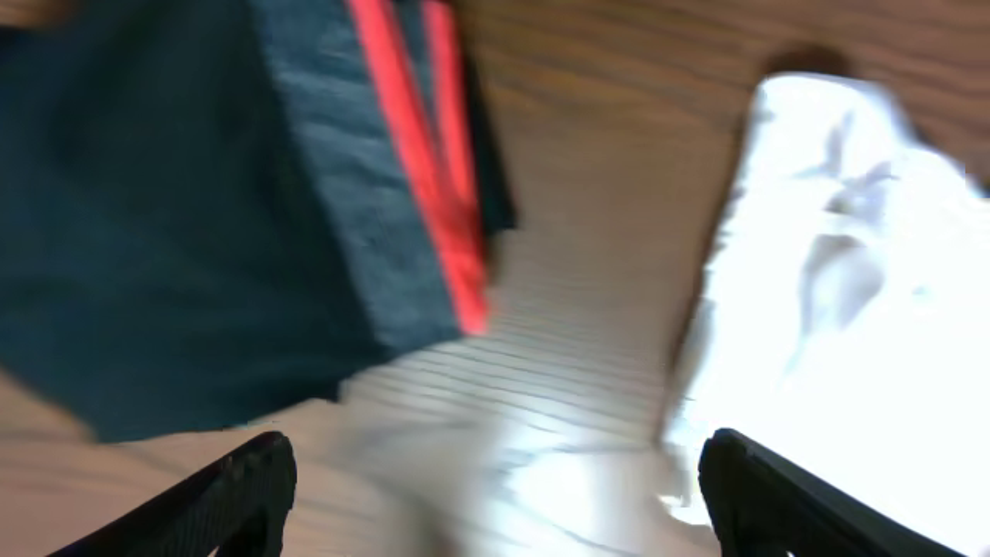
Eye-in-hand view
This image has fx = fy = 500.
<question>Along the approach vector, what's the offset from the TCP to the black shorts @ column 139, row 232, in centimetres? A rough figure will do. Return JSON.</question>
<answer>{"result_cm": 10}</answer>
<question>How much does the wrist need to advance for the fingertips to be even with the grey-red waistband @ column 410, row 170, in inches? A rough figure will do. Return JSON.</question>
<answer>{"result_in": 5}</answer>
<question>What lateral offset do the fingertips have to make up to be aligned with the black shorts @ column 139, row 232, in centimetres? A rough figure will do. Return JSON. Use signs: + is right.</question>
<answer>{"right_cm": -13}</answer>
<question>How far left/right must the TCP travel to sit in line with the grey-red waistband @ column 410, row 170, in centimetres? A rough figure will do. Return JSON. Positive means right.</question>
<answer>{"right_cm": -4}</answer>
